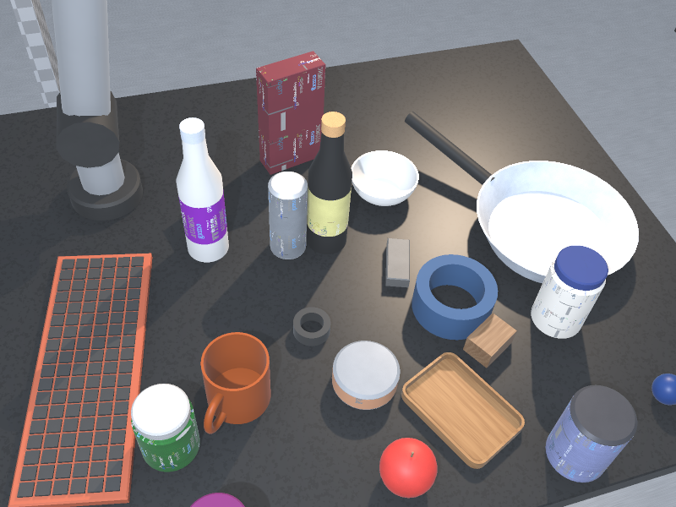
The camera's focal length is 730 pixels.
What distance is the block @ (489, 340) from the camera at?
37.5 inches
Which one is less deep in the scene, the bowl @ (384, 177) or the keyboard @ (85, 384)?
the keyboard
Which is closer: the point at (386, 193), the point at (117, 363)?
the point at (117, 363)
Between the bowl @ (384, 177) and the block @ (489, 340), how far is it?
13.6 inches
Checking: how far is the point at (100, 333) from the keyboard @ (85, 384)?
2.9 inches
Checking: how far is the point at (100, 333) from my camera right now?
37.2 inches
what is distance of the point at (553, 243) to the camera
43.3 inches
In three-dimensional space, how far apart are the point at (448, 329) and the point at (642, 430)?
10.7 inches
